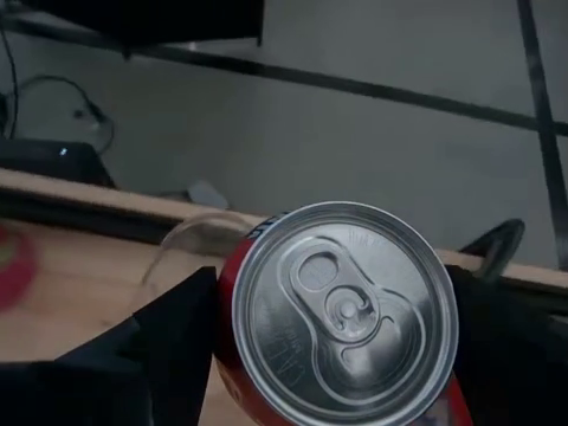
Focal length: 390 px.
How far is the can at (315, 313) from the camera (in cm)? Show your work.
Real size ≈ 5.5 cm
Edges: (220, 314), (456, 312)
Apparent size = √((456 − 220)² + (314 − 312)²) = 236 px
Depth = focal length × real size ÷ apparent size = 390 × 5.5 ÷ 236 = 9.1 cm
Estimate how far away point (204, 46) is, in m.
1.51
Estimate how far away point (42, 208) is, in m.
0.30
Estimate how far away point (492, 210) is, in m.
1.33
